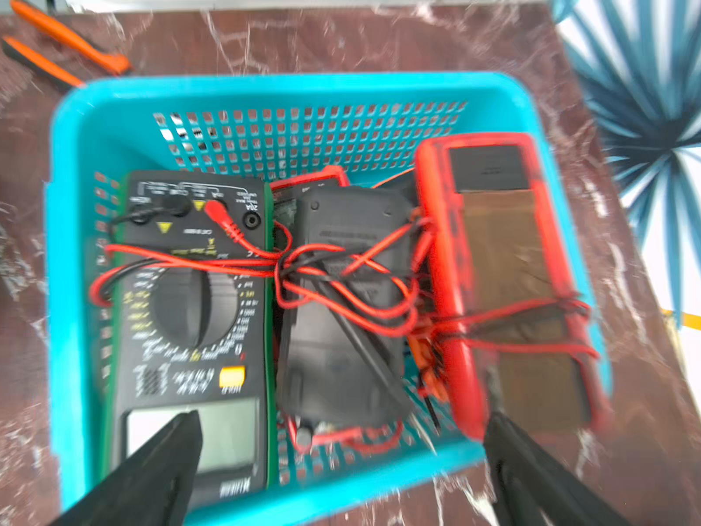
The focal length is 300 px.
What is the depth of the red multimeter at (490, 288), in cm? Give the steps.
True size ≈ 8.7 cm
Edges: (434, 301), (570, 271)
Size in pixels = √((570 - 434)² + (301 - 271)²) = 139 px
Depth = focal length · true size / size in pixels = 300 · 8.7 / 139 = 18.8 cm
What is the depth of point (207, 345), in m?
0.159
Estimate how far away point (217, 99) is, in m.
0.205
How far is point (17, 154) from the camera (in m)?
0.266
